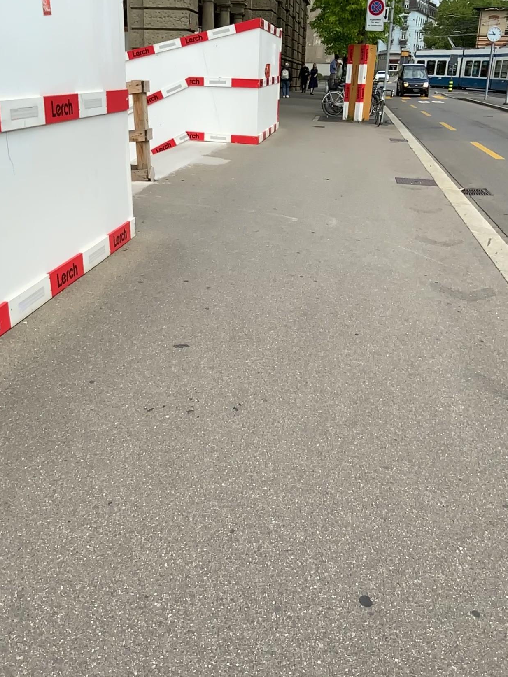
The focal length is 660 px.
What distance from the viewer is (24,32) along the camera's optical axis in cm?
336

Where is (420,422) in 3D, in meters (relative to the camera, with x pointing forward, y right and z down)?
(2.77, 0.70, 0.35)

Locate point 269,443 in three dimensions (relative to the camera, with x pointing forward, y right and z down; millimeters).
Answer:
(2554, 58, 407)

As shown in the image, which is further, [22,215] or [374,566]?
[22,215]

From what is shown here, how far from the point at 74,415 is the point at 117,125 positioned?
291 cm

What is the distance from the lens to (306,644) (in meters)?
1.68

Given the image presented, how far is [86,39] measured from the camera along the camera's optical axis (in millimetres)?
4195

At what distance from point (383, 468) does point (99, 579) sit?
110 centimetres

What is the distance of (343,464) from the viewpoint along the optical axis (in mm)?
2445

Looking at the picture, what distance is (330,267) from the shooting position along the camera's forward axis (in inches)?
187

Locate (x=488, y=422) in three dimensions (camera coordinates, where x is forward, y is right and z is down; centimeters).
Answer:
(280, 100, 36)

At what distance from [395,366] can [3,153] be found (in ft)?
7.27

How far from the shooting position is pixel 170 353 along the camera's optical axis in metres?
3.24

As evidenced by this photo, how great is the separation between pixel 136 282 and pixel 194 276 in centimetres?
40

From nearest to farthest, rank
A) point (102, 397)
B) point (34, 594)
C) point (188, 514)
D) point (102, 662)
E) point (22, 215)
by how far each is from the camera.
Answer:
point (102, 662)
point (34, 594)
point (188, 514)
point (102, 397)
point (22, 215)

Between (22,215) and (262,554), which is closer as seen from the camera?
(262,554)

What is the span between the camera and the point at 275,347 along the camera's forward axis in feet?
11.1

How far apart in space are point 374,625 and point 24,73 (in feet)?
10.1

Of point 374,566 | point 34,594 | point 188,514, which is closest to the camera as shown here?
point 34,594

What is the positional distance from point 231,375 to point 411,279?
6.59 ft

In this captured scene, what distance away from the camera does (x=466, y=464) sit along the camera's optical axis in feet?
8.14

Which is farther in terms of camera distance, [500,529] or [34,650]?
[500,529]

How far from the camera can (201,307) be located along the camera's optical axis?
3862mm
